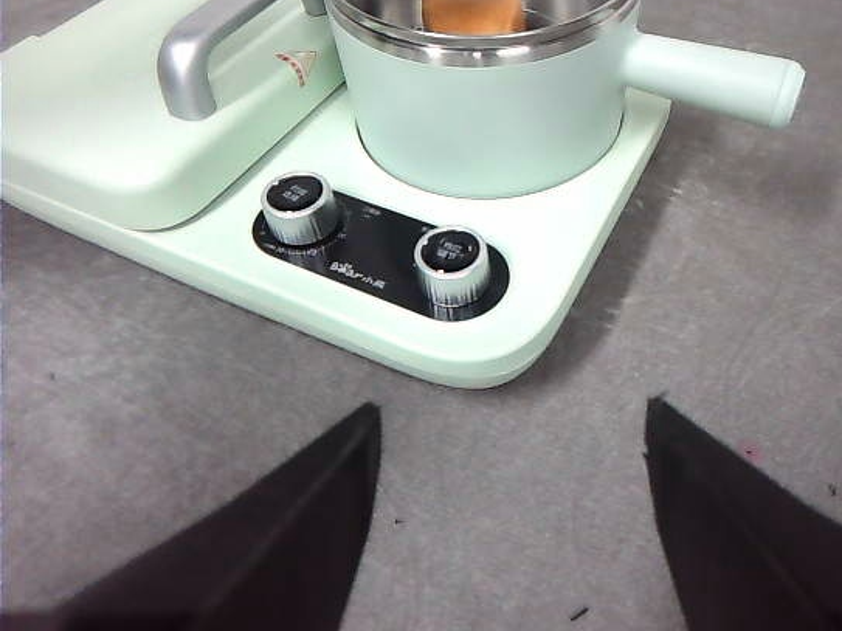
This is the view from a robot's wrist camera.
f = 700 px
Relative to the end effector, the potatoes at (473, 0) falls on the left.
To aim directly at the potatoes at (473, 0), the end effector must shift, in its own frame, up.
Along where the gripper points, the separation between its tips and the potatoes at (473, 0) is 25.2 centimeters.
